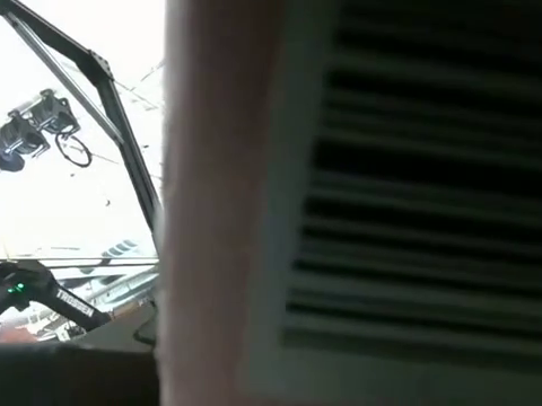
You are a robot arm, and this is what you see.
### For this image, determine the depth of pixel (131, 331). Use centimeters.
6.3

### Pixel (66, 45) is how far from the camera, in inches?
32.4

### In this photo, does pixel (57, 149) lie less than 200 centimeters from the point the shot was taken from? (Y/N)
N

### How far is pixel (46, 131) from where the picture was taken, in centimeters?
298.8

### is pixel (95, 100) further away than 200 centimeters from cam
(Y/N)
N

